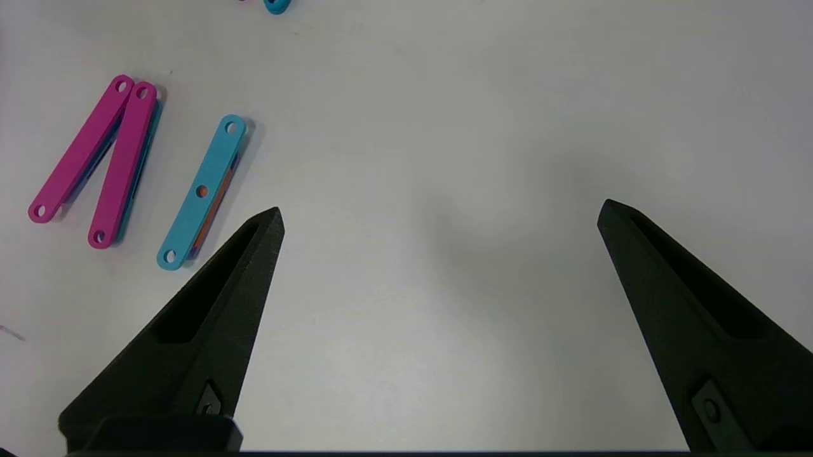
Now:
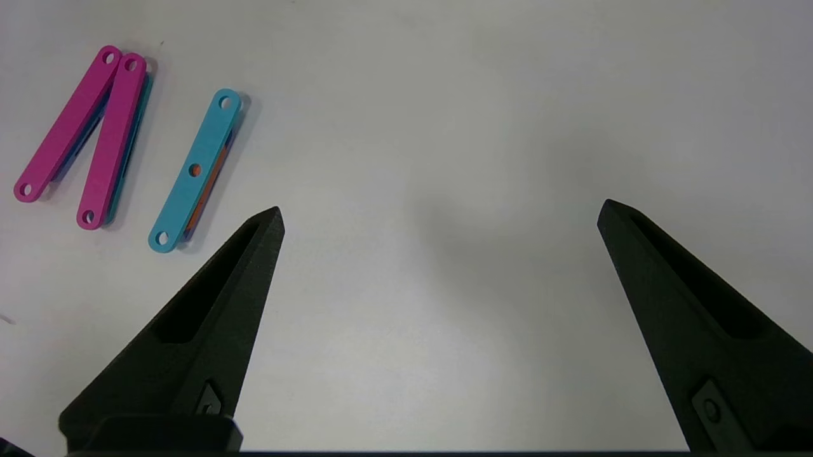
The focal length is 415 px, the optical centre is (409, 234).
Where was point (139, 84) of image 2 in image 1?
[150, 110]
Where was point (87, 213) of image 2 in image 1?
[98, 233]
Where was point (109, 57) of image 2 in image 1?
[121, 85]
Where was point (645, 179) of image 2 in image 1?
[627, 196]
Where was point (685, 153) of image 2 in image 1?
[663, 172]
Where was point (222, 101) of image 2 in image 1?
[228, 126]
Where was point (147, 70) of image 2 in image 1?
[157, 97]
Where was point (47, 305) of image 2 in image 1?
[56, 322]
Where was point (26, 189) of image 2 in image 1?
[40, 210]
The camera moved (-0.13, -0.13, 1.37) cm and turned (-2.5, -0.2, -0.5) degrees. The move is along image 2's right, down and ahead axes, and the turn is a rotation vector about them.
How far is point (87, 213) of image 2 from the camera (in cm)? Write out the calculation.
Same point in image 1: (98, 233)
Lens distortion: small
With the camera's turn undone = (98, 233) rotated by (2.5, 0.2, 0.5) degrees = (100, 212)
Parallax in x = 100 - 87 = 13 px
Pixels from centre = 100 - 409 = -309 px
Depth = (focal length × move right - pixels from centre × move ahead) / parallax = (415 × (-0.13) - (-309) × 1.37) / 13 = (-53.95 - (-423.33)) / 13 = 369.38 / 13 = 28.4 cm
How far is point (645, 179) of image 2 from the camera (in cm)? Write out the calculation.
Same point in image 1: (627, 196)
Lens distortion: small
With the camera's turn undone = (627, 196) rotated by (2.5, 0.2, 0.5) degrees = (630, 179)
Parallax in x = 630 - 645 = -15 px
Pixels from centre = 630 - 409 = 221 px
Depth = (focal length × move right - pixels from centre × move ahead) / parallax = (415 × (-0.13) - 221 × 1.37) / (-15) = (-53.95 - 302.77) / (-15) = -356.72 / (-15) = 23.8 cm
